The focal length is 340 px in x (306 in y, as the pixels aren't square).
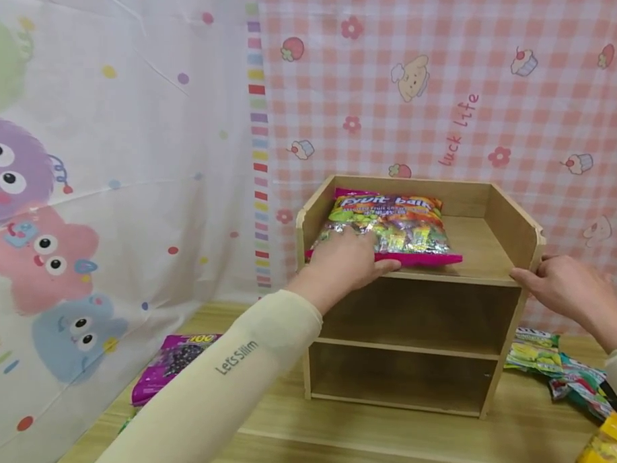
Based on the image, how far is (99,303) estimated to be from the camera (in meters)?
0.633

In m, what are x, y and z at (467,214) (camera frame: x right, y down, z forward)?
(0.311, -0.038, 0.625)

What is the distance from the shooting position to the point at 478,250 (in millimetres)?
497

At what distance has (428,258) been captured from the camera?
443 millimetres

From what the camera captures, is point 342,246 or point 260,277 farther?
point 260,277

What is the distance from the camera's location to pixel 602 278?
0.342m

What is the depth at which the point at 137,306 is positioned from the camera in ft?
2.355

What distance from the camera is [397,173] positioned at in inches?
25.50

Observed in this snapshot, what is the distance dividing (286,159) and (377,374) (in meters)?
0.501

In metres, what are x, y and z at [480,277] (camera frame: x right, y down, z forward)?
(0.240, 0.071, 0.440)

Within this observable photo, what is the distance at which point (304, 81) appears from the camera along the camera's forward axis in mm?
609

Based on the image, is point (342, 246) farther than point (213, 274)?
No

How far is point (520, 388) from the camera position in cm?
58.9

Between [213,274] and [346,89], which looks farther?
[213,274]

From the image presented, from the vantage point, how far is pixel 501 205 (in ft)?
1.747

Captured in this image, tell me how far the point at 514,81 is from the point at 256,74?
447 mm

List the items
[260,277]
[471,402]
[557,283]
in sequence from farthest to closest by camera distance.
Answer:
1. [260,277]
2. [471,402]
3. [557,283]

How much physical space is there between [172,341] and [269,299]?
465 mm

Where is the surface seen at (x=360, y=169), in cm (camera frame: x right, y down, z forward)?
(10.6, -13.9, 66.8)

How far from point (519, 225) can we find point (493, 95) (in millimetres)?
266

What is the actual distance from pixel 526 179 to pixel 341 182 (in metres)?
0.353

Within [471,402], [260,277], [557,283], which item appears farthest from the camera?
[260,277]

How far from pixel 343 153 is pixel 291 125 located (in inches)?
4.46
